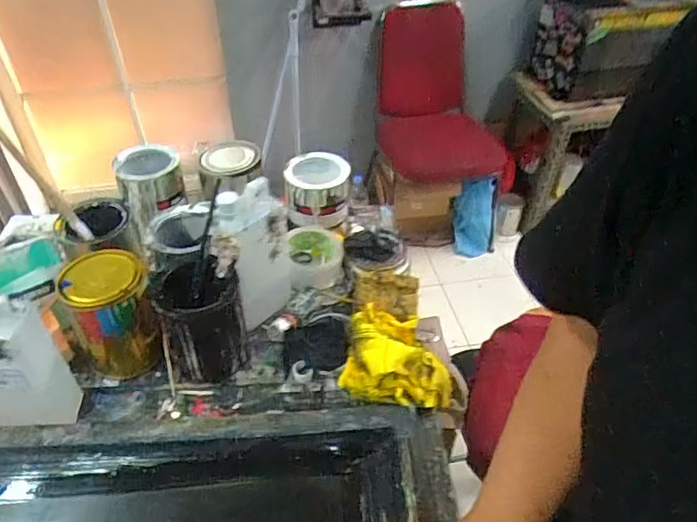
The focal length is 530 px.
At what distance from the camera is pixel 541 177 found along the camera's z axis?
2.478 meters

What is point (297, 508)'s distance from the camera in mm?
616

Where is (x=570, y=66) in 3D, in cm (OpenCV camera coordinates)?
(84.8, -74.9, 209.6)

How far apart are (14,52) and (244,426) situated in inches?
77.91

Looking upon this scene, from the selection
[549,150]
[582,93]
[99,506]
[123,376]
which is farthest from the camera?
[549,150]

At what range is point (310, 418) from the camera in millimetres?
649

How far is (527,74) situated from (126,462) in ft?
6.809

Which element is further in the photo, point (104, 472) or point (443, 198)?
point (443, 198)

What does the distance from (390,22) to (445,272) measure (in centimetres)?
106.2

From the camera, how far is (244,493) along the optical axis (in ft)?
2.045

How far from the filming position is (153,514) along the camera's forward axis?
0.592 meters

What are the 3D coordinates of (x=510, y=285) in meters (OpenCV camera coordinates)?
(0.657, 0.099, 2.203)

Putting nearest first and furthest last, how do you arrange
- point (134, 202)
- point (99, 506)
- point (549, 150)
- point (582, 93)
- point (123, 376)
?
point (99, 506)
point (123, 376)
point (134, 202)
point (582, 93)
point (549, 150)

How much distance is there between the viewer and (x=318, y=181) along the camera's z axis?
3.192 feet

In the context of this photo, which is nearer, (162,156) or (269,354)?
(269,354)

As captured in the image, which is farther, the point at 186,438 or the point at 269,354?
the point at 269,354

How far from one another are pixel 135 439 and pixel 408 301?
416mm

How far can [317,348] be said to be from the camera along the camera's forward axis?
755 mm

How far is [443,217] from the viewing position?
7.470ft

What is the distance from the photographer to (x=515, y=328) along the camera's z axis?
109.8cm

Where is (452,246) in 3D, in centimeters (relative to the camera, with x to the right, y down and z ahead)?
(43.1, -6.1, 224.6)

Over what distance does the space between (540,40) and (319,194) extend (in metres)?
1.620

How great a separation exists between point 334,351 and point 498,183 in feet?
6.038
